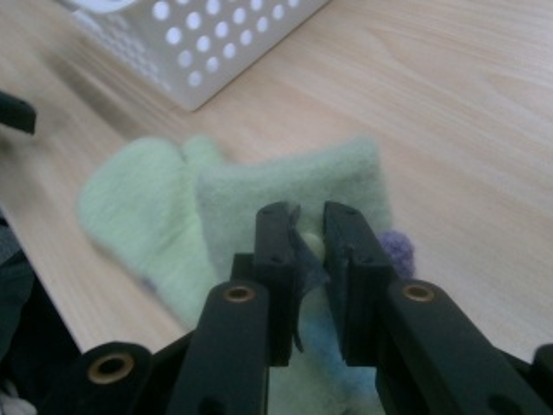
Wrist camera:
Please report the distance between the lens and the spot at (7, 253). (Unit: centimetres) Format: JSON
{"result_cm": 112}
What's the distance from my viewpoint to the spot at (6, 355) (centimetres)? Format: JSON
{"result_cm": 28}
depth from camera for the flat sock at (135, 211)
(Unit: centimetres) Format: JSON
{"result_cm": 19}
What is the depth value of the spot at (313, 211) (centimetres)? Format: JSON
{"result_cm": 12}
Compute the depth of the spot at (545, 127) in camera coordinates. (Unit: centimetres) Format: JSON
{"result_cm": 19}
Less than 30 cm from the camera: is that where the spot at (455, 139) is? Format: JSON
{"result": true}
